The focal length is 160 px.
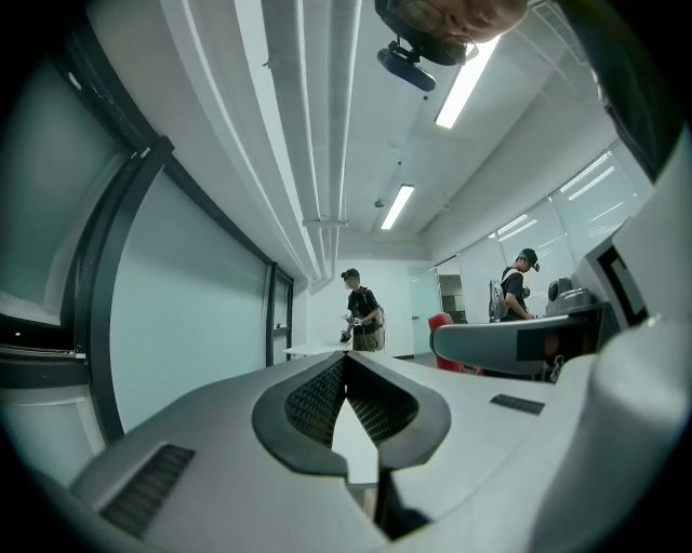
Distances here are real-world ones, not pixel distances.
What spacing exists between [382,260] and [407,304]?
4.246 ft

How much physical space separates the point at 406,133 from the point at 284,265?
243.9 cm

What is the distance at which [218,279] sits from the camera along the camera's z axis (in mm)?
1007

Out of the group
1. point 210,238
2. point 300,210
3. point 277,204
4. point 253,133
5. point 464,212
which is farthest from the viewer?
point 464,212

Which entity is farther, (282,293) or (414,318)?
(414,318)

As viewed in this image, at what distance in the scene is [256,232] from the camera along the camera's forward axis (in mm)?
1229

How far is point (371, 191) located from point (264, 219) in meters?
2.448

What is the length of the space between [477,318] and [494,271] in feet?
3.339

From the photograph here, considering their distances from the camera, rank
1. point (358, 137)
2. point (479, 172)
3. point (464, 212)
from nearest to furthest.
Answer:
point (358, 137)
point (479, 172)
point (464, 212)

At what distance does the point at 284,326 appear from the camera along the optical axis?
2462 mm

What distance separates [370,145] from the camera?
193.4 centimetres

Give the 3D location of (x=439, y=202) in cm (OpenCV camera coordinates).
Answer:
(206.5, -160.2, 313.6)

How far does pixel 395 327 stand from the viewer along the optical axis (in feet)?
12.540

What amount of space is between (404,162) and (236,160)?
253.7cm

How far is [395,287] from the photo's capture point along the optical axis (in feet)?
13.369

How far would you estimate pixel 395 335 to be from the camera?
3774mm

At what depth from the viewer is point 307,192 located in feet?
3.611

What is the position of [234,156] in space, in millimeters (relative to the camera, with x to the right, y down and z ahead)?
(-519, -557, 574)

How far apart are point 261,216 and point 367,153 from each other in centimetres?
197.3

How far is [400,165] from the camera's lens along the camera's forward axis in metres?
2.305

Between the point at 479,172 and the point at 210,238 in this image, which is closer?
the point at 210,238

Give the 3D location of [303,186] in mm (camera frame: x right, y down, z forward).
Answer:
(-291, -615, 1030)

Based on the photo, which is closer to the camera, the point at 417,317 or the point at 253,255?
the point at 253,255
